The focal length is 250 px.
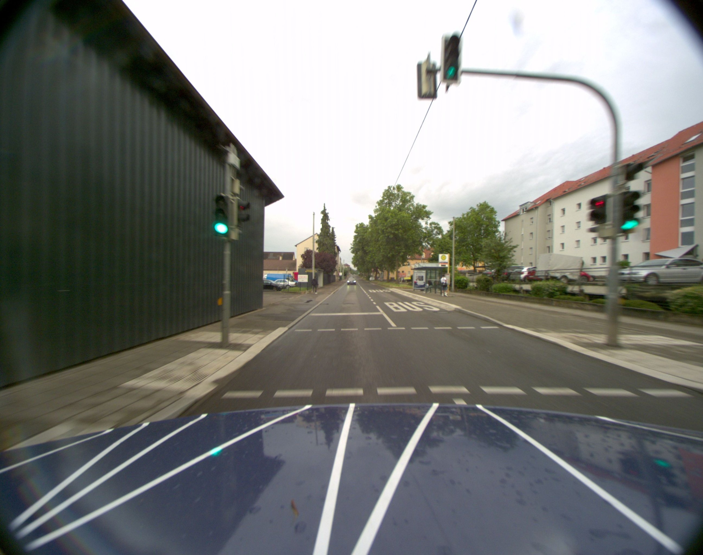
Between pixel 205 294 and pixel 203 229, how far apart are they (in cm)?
186

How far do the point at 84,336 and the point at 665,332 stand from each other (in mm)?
14600

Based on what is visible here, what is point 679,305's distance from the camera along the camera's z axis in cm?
880

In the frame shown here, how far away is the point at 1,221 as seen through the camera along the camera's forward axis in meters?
2.99

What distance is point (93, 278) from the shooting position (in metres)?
4.08

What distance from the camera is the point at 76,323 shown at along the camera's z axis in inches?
151

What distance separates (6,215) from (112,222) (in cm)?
133

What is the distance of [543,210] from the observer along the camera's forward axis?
138 feet

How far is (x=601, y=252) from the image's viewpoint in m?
32.4

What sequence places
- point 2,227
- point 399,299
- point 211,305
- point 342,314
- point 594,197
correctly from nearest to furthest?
point 2,227 < point 211,305 < point 342,314 < point 399,299 < point 594,197

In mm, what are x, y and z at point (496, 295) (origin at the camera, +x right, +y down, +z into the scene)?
(11571, 1261, 19935)

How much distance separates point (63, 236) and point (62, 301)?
3.13ft

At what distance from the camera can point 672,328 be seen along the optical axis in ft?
27.9

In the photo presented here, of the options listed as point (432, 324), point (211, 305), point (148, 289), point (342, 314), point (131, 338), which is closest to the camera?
point (131, 338)

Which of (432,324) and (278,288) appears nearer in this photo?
(432,324)

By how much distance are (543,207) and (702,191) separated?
20.4 meters

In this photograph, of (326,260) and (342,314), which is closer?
(342,314)

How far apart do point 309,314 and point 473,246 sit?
50314 mm

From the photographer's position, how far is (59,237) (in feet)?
11.8

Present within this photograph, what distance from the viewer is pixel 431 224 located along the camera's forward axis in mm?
31406

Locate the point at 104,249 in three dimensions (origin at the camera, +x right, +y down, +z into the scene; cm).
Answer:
(-429, -54, 426)

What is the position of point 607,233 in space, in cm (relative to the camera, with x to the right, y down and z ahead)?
(560, -102, 542)

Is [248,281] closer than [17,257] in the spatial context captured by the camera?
No
